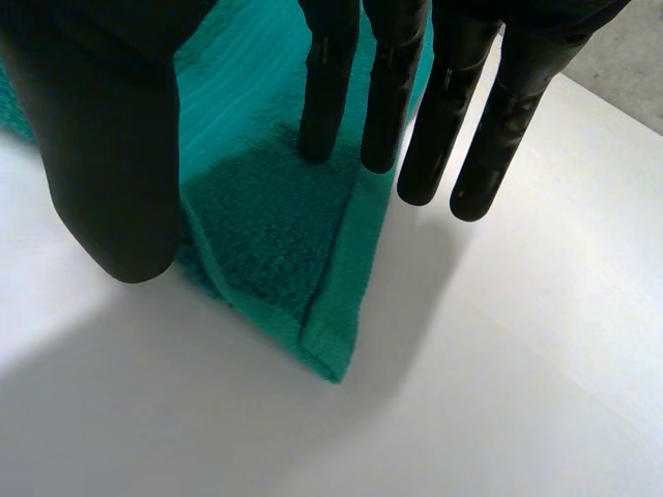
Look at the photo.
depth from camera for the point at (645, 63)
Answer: 50.2 cm
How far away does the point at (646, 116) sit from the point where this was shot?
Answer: 52.5 cm
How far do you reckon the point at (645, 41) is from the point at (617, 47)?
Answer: 2.7 cm
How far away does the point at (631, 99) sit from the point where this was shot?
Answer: 52.6 cm
